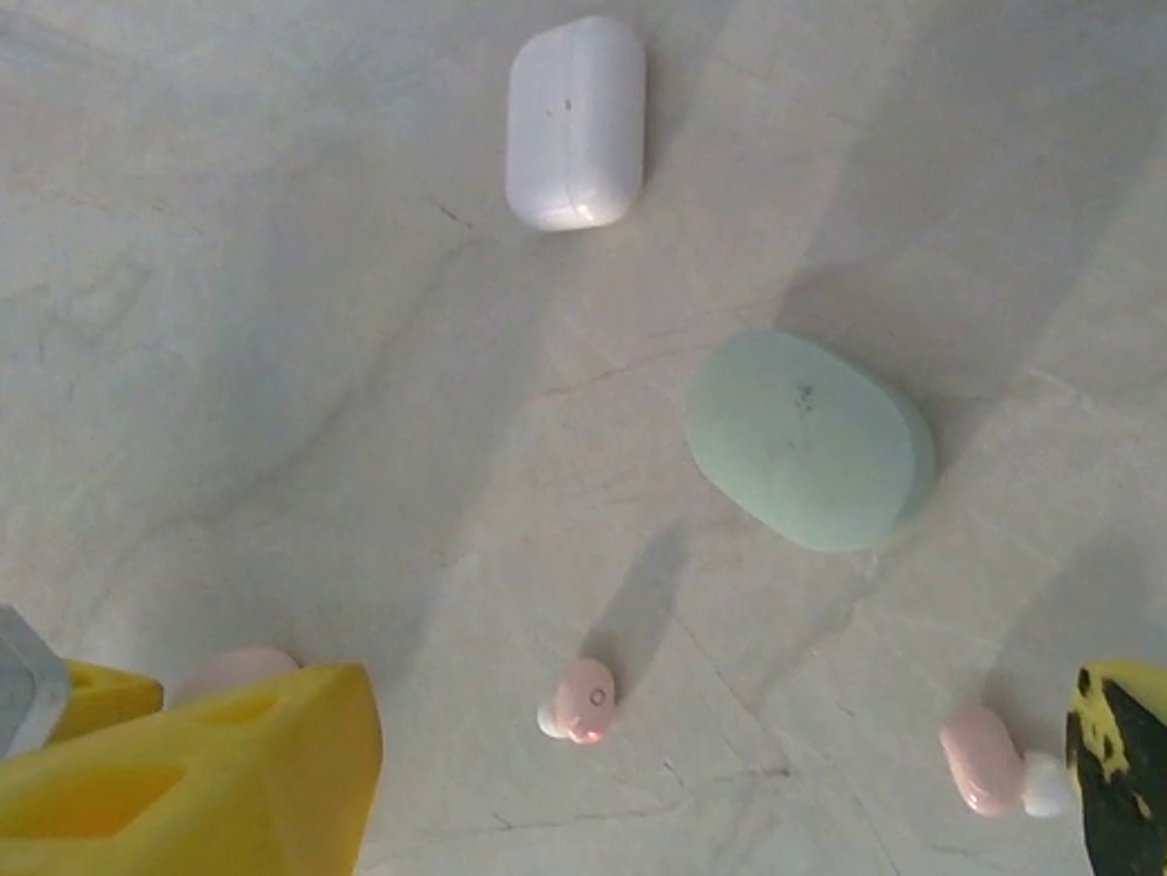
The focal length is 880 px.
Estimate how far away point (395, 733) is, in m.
0.288
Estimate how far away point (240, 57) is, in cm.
37.0
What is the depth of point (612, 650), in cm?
24.6
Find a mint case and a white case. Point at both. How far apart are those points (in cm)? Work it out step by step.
Mint case: at (809, 438), depth ≈ 19.2 cm
White case: at (576, 119), depth ≈ 24.1 cm
Offset across the image ≈ 10.2 cm
Depth offset = 24.1 - 19.2 = 4.9 cm
Total distance = √(offset across the image² + depth offset²) = √(10.2² + 4.9²) = 11.3 cm
